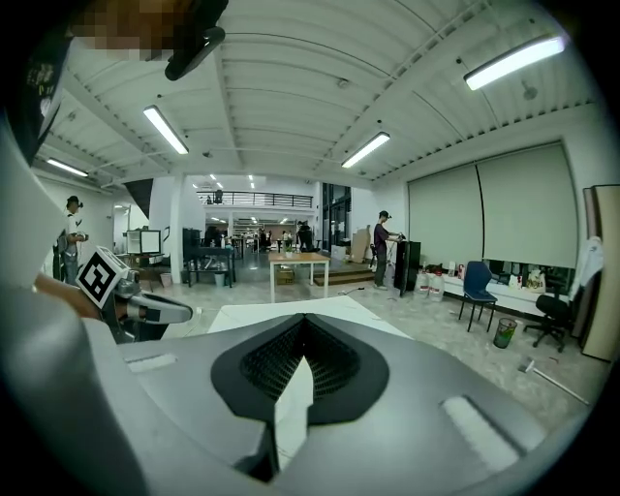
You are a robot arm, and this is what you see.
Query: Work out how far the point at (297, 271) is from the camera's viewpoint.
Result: The point at (297, 271) sits about 12.7 feet away.
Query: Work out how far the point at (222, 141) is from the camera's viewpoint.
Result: The point at (222, 141) sits about 7.4 feet away.
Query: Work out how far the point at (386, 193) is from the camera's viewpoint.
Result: The point at (386, 193) sits about 12.5 feet away.
